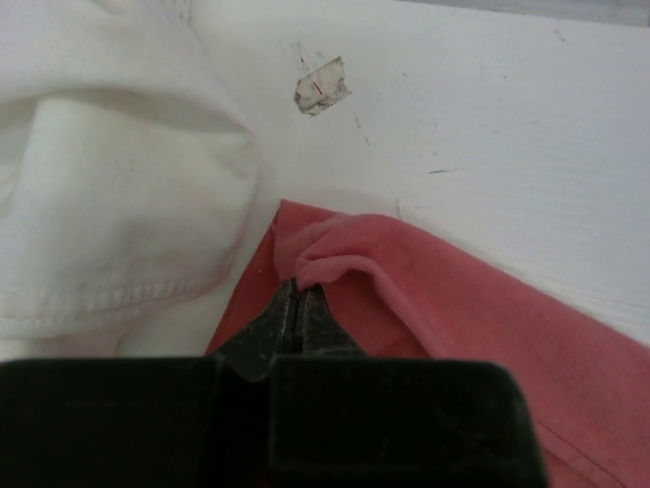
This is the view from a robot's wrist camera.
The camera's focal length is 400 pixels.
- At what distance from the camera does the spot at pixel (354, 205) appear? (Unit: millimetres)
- 186 millimetres
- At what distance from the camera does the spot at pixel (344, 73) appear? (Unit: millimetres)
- 195 millimetres
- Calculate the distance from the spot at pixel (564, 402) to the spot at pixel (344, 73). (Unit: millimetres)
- 175 millimetres
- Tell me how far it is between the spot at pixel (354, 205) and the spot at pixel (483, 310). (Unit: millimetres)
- 72 millimetres
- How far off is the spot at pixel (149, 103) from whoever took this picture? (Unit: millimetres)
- 108 millimetres
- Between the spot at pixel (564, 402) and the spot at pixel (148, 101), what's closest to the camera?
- the spot at pixel (148, 101)
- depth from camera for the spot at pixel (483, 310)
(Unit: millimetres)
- 168 millimetres
